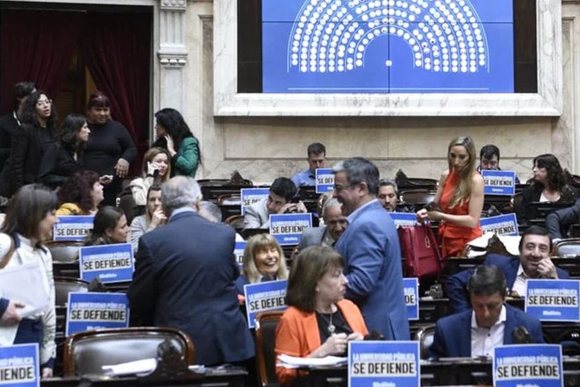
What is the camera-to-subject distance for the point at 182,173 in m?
11.6

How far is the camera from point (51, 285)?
6654 mm

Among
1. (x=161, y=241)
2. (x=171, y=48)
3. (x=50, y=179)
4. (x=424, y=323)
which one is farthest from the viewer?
(x=171, y=48)

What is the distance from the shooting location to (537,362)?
21.6 feet

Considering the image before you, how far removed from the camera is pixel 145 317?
7.27 metres

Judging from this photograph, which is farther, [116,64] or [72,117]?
[116,64]

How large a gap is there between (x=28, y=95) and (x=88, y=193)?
1.98 meters

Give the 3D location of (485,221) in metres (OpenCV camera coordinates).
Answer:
(1.37, 0.20, 10.73)

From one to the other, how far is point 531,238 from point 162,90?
24.5 ft

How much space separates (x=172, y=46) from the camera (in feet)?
50.5

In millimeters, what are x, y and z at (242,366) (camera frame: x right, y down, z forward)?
(-228, 840, 7478)

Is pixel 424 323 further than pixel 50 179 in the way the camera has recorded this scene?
No

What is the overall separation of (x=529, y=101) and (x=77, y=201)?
6.14 m

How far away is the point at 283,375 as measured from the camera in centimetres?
666

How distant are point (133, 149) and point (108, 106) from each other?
63 centimetres

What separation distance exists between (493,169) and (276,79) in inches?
112

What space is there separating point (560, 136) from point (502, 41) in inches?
45.1

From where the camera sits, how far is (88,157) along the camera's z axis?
494 inches

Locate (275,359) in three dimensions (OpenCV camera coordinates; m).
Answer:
(-0.06, 0.76, 7.02)

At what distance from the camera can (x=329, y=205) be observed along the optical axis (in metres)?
8.82

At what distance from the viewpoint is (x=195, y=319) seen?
7.05m

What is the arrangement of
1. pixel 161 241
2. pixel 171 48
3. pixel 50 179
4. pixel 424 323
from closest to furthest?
1. pixel 161 241
2. pixel 424 323
3. pixel 50 179
4. pixel 171 48

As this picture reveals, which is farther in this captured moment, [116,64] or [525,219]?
[116,64]
